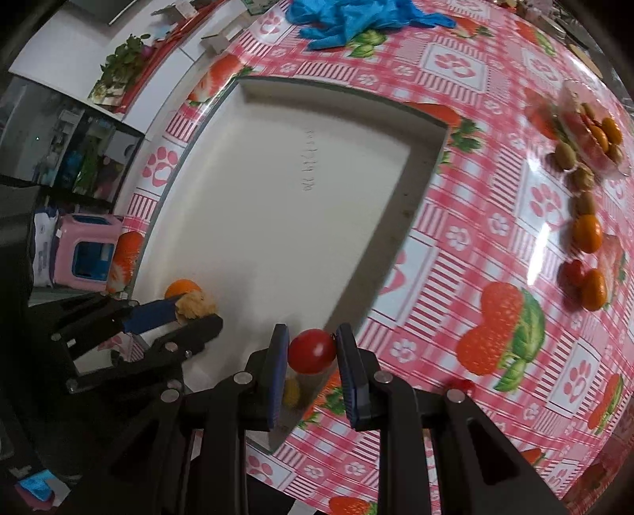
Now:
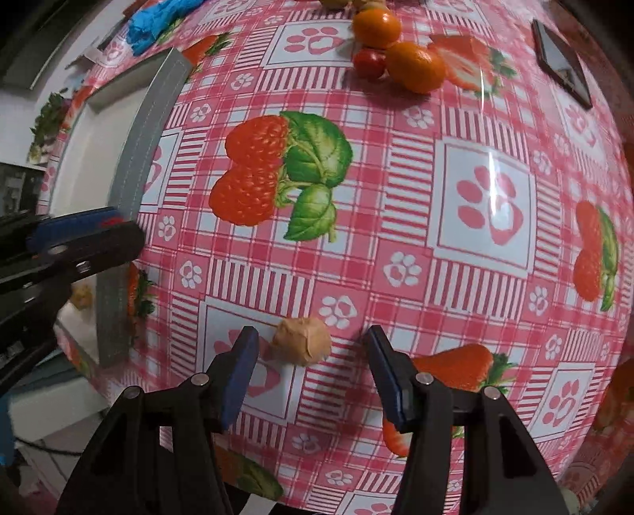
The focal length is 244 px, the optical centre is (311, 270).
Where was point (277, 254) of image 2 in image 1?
[485, 396]
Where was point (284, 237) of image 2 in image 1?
[493, 387]
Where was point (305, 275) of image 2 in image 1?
[492, 410]
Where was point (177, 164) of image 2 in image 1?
[428, 288]
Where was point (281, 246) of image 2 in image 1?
[489, 392]
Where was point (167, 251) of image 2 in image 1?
[398, 371]
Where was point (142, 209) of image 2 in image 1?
[373, 315]
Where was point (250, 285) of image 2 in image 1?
hidden
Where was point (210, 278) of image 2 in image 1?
hidden
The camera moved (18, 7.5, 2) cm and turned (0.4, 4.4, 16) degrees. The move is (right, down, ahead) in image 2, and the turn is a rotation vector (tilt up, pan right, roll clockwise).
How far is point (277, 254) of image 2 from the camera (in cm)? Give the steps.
Match in image 1: (485, 396)
Lens distortion: too large to triangulate
Depth by eye ≈ 13.8 cm
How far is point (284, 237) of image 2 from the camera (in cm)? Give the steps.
Match in image 1: (493, 387)
Lens distortion: too large to triangulate
Depth by eye ≈ 13.7 cm
